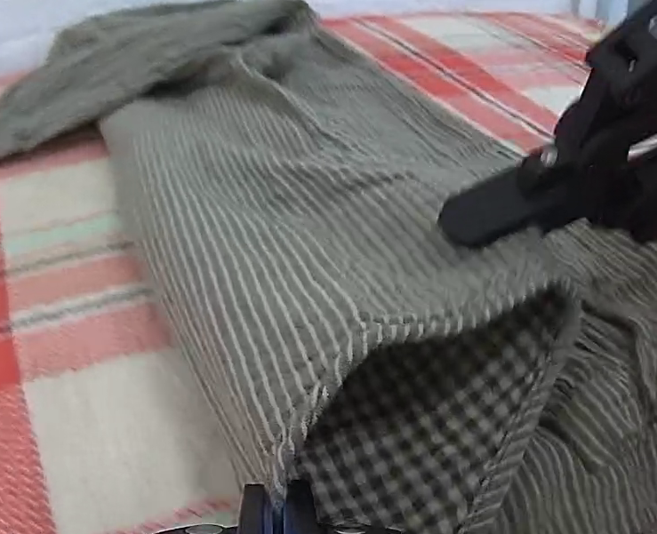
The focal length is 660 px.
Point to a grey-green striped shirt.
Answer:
(316, 203)

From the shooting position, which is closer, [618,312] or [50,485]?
[50,485]

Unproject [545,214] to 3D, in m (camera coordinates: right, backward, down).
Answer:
(0.067, -0.200, -0.017)

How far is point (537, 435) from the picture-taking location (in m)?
0.201

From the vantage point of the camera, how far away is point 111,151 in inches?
15.31

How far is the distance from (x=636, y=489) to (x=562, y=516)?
0.102ft

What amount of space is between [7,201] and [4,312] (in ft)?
0.394

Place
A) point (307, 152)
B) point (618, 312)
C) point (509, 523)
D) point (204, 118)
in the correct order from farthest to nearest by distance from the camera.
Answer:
point (204, 118), point (307, 152), point (618, 312), point (509, 523)

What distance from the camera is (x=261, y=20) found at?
475mm

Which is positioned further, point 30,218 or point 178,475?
point 30,218

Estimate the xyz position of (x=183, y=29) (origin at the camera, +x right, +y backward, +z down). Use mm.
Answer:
(-104, -468, -179)

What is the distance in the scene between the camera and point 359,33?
63.3cm

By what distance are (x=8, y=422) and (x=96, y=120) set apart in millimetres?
271

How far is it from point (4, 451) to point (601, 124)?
0.220 m

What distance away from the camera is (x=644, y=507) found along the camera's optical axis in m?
0.190

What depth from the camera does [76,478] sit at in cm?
20.2

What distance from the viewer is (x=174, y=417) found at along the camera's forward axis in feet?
0.743

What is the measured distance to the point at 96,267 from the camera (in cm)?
30.8
